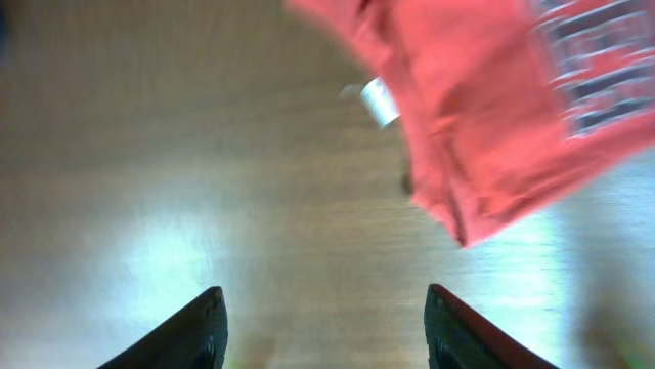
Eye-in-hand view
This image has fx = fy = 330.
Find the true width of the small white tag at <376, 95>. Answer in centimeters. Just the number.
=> 2
